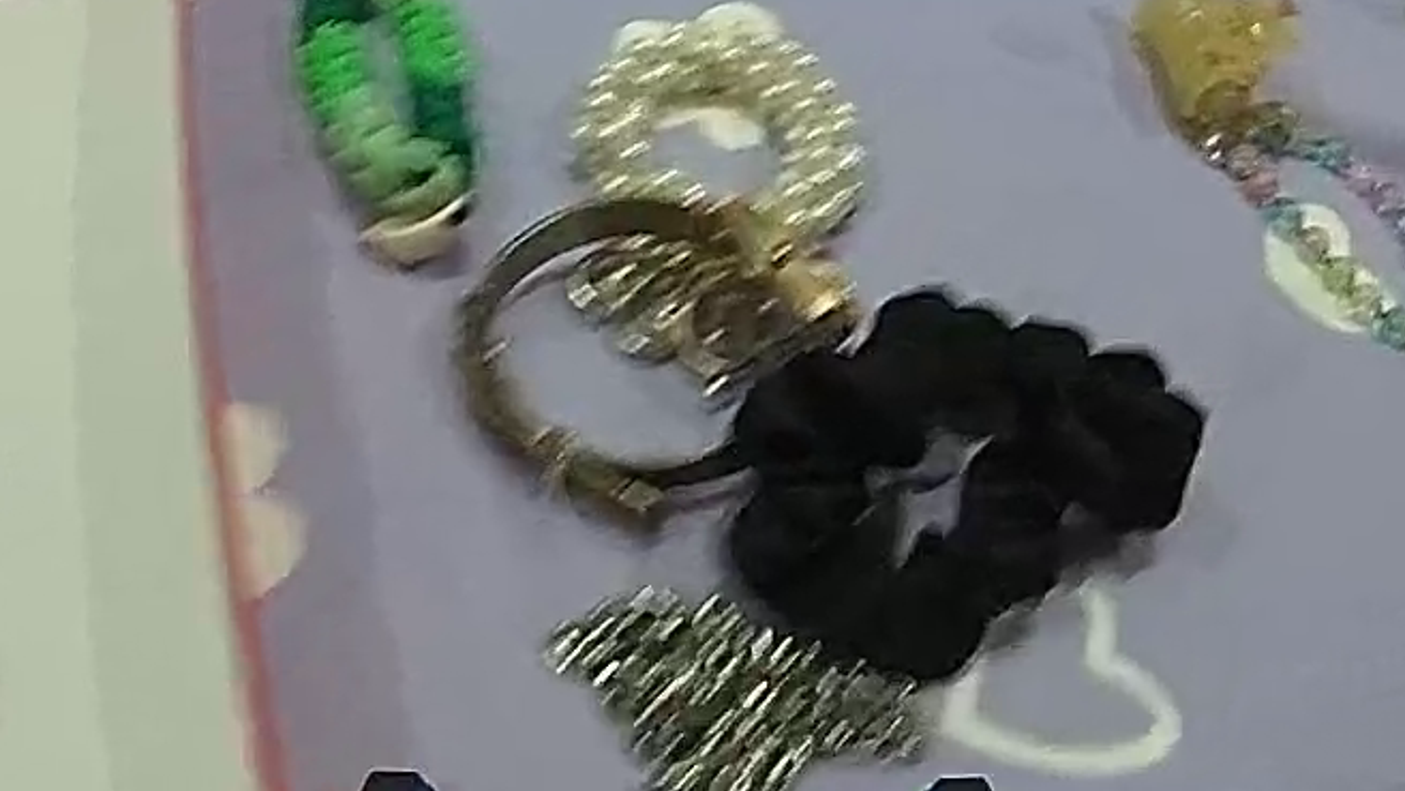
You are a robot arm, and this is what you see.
The real width of the black scrunchie is roughly 1.9 inches.
From the lens, the black scrunchie is about 7.9 inches away.
